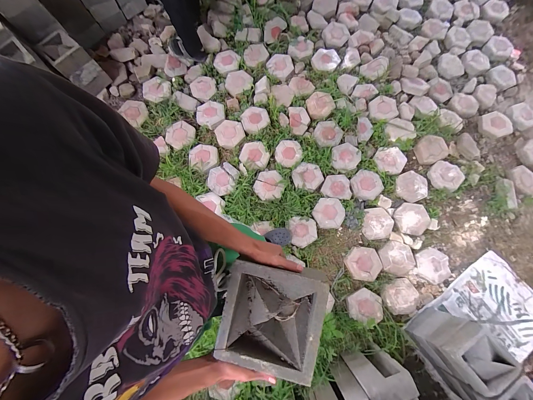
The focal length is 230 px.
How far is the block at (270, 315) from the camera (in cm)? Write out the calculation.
Edge pixels: (306, 267), (282, 379)
Actual size ≈ 23.4 cm
Size in the image = √((306 − 282)² + (379 − 267)²) = 115 px
Distance = focal length × actual size ÷ size in the image = 230 × 23.4 ÷ 115 = 46.8 cm
